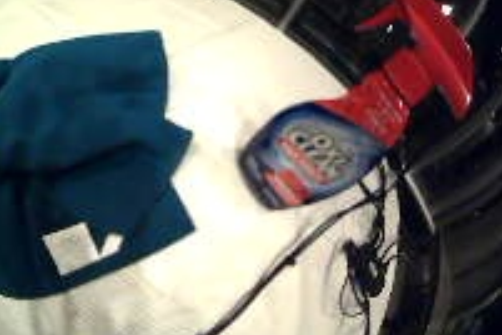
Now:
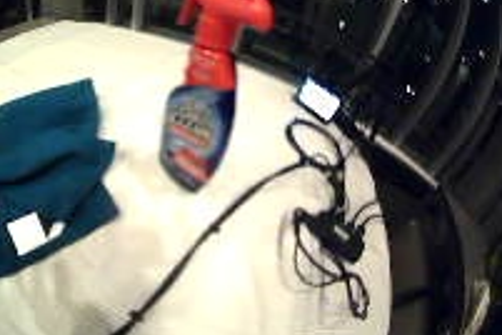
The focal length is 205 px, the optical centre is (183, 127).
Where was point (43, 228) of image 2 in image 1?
[95, 241]
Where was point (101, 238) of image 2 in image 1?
[168, 258]
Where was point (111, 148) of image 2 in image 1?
[186, 139]
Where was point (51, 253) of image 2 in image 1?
[105, 273]
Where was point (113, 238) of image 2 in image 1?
[183, 258]
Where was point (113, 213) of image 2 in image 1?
[186, 230]
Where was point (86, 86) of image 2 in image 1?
[155, 41]
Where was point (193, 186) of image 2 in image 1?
[276, 205]
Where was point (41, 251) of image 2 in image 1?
[91, 269]
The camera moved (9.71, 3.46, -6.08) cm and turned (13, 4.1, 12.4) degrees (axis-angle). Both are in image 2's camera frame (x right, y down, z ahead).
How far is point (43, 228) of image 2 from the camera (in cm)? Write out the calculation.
Same point in image 1: (95, 241)
Lens distortion: too large to triangulate
Depth ~ 17.6 cm
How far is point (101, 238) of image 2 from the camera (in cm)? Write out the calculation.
Same point in image 1: (168, 258)
Lens distortion: too large to triangulate
Depth ~ 19.2 cm
